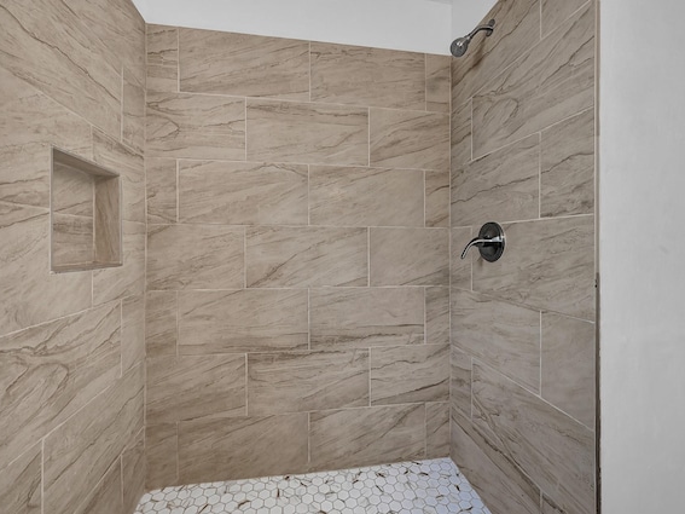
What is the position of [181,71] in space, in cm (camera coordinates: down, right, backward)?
(-73, -64, -139)

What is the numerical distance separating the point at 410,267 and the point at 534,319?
1.87ft

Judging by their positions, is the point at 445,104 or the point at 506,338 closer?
the point at 506,338

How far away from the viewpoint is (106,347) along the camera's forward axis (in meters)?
1.09

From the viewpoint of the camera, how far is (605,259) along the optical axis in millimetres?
836

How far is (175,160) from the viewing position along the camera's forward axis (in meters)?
1.38

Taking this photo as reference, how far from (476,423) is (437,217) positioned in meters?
0.86

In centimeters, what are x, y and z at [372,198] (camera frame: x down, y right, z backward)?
(-25, 13, -151)

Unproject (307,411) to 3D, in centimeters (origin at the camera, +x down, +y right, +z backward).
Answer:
(65, -15, -148)

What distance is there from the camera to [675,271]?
872 mm

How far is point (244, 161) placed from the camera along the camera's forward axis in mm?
1422

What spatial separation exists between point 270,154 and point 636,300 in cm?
127

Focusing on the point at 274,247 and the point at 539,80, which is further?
the point at 274,247

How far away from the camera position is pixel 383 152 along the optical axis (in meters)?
1.52

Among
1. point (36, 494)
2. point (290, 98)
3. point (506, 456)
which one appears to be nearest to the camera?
point (36, 494)

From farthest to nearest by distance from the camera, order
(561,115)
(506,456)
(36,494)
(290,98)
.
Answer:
(290,98) → (506,456) → (561,115) → (36,494)

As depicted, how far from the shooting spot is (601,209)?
836mm

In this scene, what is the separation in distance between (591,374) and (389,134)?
1.12 metres

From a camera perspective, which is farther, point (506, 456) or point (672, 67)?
point (506, 456)

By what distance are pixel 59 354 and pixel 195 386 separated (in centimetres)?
61

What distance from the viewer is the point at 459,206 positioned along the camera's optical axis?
4.97 feet

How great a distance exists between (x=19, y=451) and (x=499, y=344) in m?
1.34

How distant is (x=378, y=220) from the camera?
152 cm
